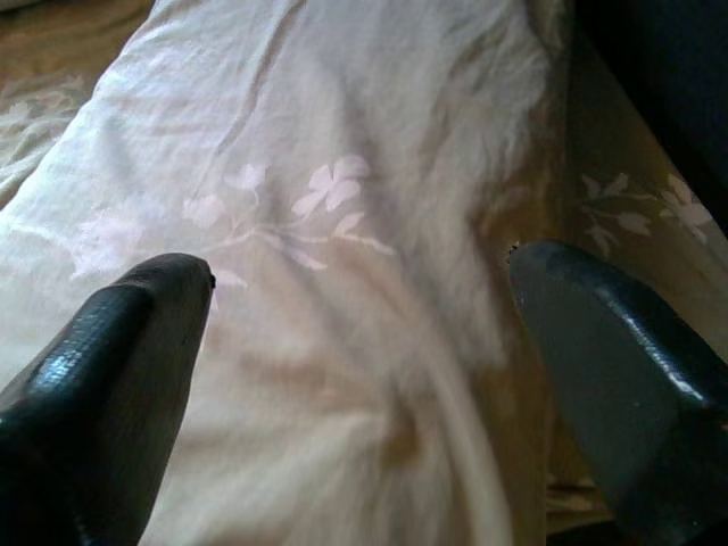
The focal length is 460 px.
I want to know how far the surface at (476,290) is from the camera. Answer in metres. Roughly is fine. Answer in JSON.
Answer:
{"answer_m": 0.19}
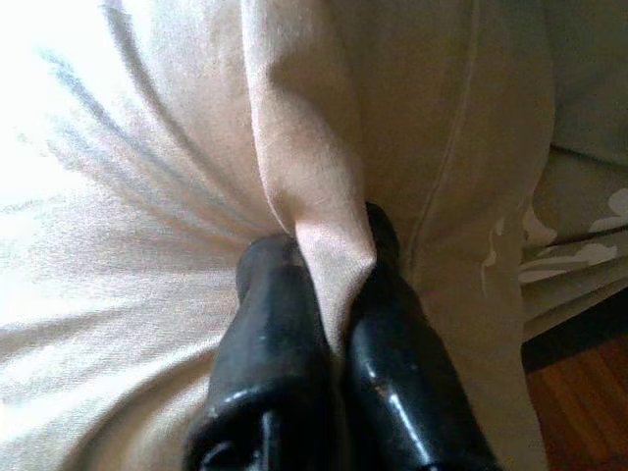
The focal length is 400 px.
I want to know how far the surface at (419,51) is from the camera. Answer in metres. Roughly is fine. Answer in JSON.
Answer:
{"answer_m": 0.10}
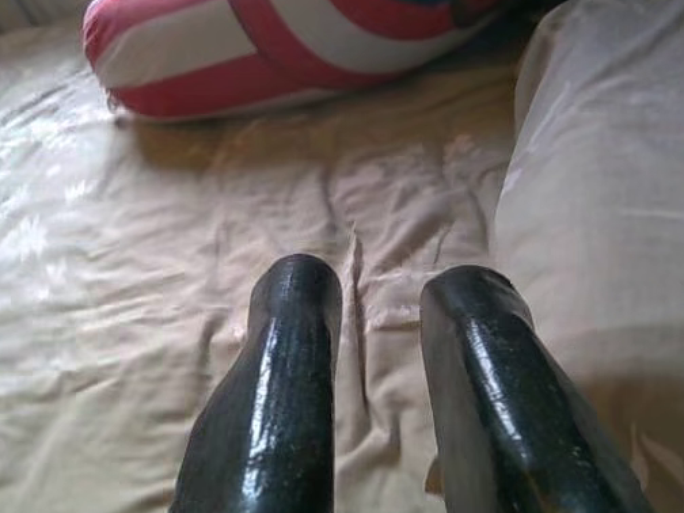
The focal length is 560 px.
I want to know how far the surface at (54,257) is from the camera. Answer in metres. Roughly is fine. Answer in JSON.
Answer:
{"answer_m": 0.63}
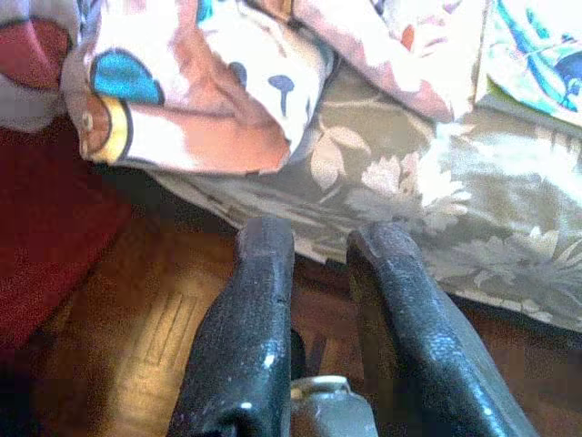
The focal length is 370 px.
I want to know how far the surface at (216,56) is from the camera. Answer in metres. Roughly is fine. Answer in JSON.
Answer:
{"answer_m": 0.26}
